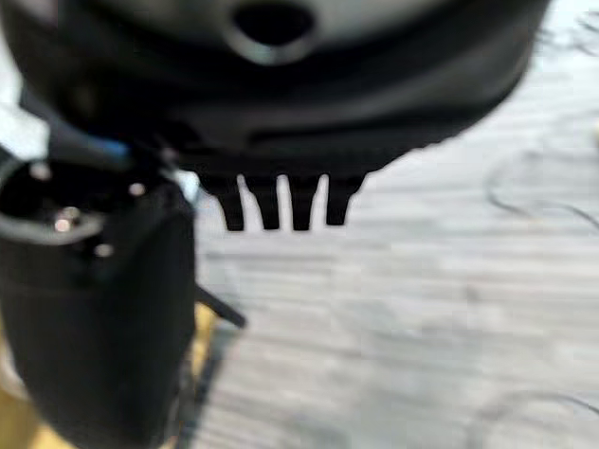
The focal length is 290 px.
Distance from camera to pixel (139,197): does it exceed 3cm? Yes or no? Yes.
Guess how far pixel (360,29) is from the lens. In cm, please. 4cm.
Which one is more in the foreground, pixel (279,343) or pixel (87,403)? Pixel (87,403).
how far away is pixel (35,212) from the camera in this shot
In cm, please. 6cm.
Does pixel (328,102) sit beyond the 7cm mark from the camera? Yes or no? No.
